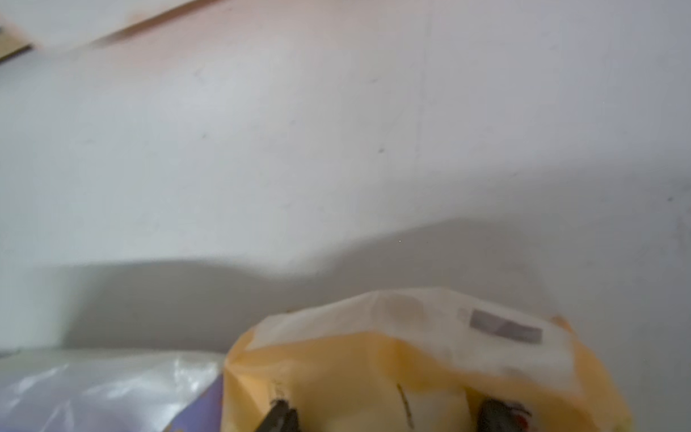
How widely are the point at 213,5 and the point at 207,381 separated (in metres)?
0.132

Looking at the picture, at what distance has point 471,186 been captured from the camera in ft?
0.405

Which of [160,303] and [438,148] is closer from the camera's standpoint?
[438,148]

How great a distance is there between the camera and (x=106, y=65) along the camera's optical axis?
16.9cm

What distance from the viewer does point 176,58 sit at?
6.30 inches

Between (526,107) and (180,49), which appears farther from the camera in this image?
(180,49)

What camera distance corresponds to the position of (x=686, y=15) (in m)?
0.111

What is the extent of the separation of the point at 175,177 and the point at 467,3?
0.124 metres

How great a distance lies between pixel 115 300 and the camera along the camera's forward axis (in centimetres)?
15.4

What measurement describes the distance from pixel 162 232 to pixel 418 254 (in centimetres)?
9.7

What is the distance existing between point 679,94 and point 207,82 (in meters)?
0.165

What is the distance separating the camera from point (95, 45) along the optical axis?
17.2 cm

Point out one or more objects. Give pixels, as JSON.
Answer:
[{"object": "end pack", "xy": [421, 351]}]

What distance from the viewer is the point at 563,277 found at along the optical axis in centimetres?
11.4

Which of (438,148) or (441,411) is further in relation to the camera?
(438,148)

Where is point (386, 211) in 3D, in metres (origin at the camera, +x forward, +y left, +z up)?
(0.130, -0.015, 0.001)

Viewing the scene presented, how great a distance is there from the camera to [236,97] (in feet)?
0.493

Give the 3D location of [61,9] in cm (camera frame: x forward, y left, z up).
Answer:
(13.7, 9.5, 6.5)
